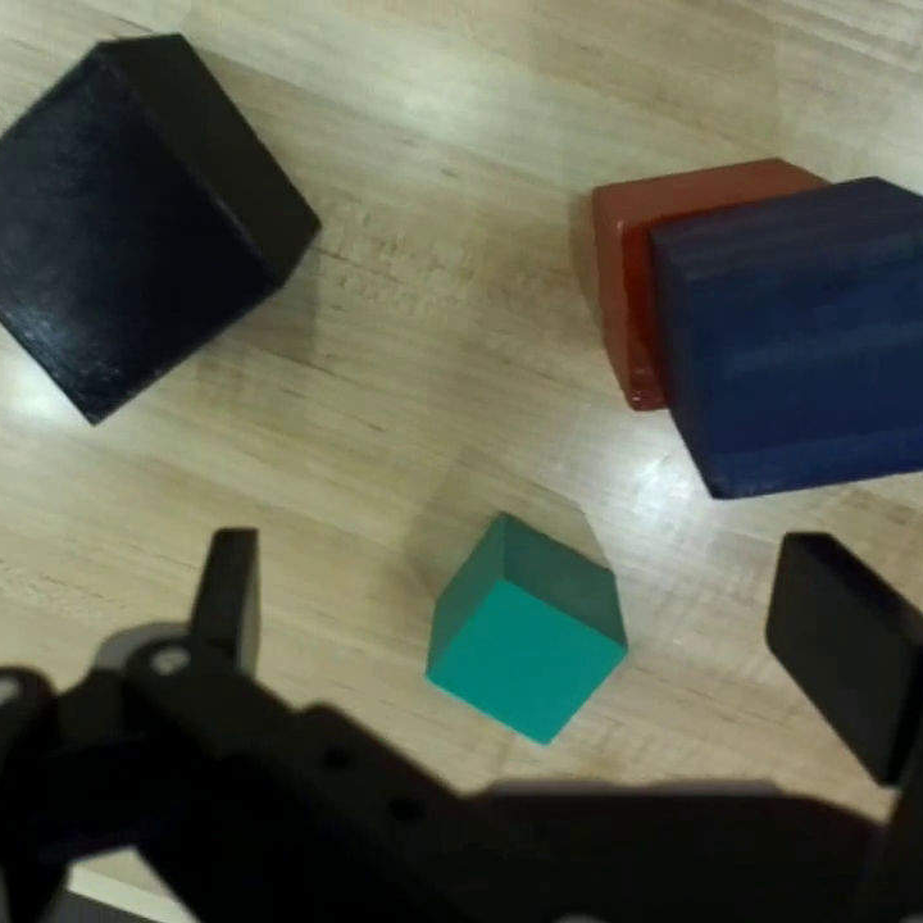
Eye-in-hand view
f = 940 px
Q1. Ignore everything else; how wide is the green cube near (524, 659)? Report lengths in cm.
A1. Maybe 6.0 cm.

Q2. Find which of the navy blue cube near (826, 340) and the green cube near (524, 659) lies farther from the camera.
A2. That would be the green cube.

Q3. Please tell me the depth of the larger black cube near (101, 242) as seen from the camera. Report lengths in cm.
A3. Estimated at 21.9 cm.

